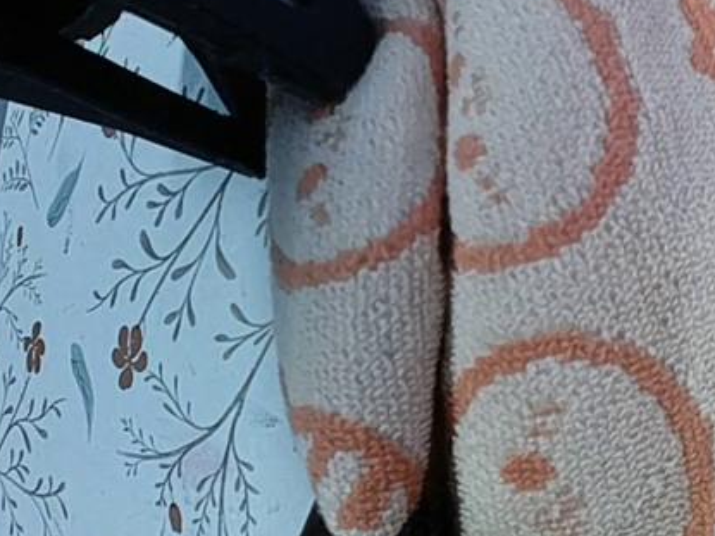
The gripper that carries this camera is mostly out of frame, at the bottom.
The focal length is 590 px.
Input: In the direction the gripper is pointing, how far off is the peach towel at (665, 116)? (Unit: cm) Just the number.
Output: 1.2
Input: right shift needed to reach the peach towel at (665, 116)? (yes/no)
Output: Yes.
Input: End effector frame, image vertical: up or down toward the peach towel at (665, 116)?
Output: up
